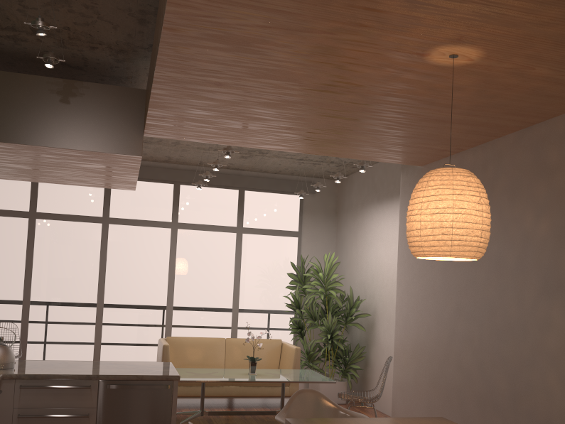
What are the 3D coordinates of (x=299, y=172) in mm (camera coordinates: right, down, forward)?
(273, -616, 10024)

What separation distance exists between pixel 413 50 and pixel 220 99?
1467 mm

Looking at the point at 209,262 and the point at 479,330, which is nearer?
the point at 479,330

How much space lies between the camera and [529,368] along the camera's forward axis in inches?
164

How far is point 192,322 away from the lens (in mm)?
9649

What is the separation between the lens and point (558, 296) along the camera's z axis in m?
3.95

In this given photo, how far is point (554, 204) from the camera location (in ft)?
13.4

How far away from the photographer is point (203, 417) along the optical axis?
7275 millimetres

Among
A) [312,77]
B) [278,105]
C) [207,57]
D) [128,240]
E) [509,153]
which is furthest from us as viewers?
[128,240]

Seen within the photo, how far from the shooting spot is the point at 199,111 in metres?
4.50

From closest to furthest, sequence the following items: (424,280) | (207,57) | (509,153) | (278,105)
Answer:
(207,57), (278,105), (509,153), (424,280)

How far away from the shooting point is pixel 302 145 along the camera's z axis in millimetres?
5386

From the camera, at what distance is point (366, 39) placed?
3073mm

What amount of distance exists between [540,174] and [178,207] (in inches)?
255

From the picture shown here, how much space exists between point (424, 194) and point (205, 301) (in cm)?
713

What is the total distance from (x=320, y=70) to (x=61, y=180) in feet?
14.0

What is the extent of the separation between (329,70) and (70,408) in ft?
9.48

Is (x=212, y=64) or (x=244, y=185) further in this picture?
(x=244, y=185)

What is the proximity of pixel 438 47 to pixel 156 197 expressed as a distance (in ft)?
23.5

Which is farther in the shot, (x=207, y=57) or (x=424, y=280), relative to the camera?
(x=424, y=280)

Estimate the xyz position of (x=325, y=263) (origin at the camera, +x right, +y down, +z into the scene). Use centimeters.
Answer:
(60, 72, 861)

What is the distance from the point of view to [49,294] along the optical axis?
918 centimetres

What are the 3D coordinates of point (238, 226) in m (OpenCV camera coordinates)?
(-0.70, 0.24, 9.97)
